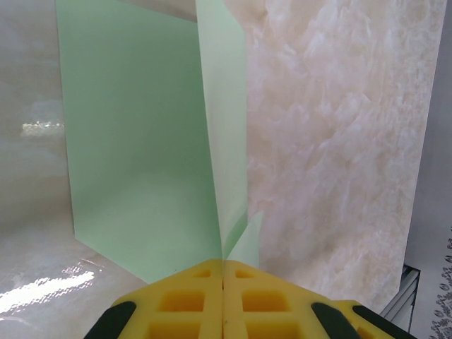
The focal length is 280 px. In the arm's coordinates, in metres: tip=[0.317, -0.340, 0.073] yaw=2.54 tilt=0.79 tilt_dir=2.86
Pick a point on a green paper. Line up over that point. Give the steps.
Green paper: pixel (143, 192)
Going straight down, the gripper lands at: (143, 223)
Error right in the image ≈ 0.001 m
Error up in the image ≈ 0.016 m
Image right, in the arm's axes = (cos(yaw), sin(yaw)) = (cos(2.54), sin(2.54)) = (-0.824, 0.566)
Image up, in the arm's axes = (-sin(yaw), cos(yaw)) = (-0.566, -0.824)
Move = error right · image right + error up · image up = 0.001 · (-0.824, 0.566) + 0.016 · (-0.566, -0.824) = (-0.010, -0.013) m
Goal = tip + move = (0.317, -0.340) + (-0.010, -0.013) = (0.307, -0.353) m
Distance to move = √((-0.010)² + (-0.013)²) = 0.016 m
Lined up before moving (within 0.02 m)? 0.016 < 0.02, so yes
